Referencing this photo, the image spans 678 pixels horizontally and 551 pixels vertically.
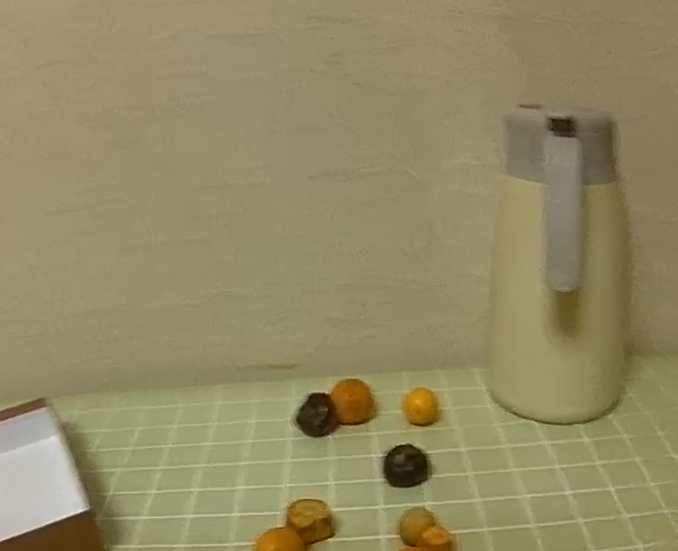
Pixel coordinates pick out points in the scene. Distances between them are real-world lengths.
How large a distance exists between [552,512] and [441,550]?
10.8cm

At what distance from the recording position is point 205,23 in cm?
61.3

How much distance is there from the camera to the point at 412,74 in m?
0.636

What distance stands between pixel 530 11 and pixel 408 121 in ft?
0.554

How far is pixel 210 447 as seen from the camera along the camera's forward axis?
0.603 m

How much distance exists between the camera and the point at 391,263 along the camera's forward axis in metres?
0.697

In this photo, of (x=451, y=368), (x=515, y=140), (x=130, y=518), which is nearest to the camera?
(x=130, y=518)

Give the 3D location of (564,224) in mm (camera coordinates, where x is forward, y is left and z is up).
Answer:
(499, -170, 43)

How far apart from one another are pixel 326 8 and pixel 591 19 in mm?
259

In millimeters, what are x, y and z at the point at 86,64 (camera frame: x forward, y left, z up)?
(618, 236, 216)

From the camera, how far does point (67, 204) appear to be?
66.2 centimetres

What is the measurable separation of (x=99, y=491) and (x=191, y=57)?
1.346ft

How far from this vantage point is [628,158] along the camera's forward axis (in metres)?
0.663

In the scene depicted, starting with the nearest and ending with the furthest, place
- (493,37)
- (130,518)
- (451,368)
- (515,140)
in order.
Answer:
(130,518) → (515,140) → (493,37) → (451,368)

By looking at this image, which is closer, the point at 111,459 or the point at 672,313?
the point at 111,459

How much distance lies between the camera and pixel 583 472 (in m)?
0.532

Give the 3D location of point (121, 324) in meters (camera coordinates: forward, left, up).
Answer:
(0.709, 0.231, -0.049)

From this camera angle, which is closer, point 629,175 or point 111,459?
point 111,459

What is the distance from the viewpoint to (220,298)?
70.4 centimetres

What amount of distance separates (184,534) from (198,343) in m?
0.264

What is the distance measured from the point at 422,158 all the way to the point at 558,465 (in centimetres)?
31.1

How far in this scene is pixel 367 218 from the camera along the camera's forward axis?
26.83 inches

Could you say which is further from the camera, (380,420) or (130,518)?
(380,420)
